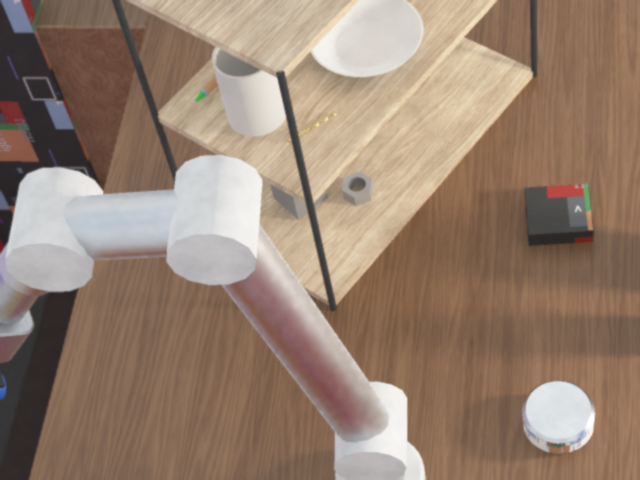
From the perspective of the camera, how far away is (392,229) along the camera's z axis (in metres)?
1.944

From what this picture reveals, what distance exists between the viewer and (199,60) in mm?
2184

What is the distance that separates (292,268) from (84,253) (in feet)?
2.039

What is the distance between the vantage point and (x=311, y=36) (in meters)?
1.552

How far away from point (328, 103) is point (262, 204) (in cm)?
25.4

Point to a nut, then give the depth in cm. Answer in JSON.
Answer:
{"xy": [356, 182], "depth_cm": 198.6}

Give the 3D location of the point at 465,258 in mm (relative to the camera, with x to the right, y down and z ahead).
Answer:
(191, 24, 1916)

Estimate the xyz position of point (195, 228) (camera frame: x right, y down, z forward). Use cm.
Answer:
(-10.8, -1.0, 126.0)

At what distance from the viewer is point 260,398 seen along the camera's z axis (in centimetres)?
183.3

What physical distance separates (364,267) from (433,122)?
25.7 centimetres

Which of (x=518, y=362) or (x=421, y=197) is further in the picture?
(x=421, y=197)

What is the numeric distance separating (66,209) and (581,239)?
0.803m

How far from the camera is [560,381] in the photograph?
69.02 inches

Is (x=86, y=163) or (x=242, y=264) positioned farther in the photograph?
(x=86, y=163)

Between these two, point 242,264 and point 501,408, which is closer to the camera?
point 242,264

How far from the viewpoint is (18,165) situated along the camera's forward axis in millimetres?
2968

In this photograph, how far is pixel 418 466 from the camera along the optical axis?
5.617 ft

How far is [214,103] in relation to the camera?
181.5 cm

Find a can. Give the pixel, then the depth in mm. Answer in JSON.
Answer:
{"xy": [558, 416], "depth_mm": 1726}
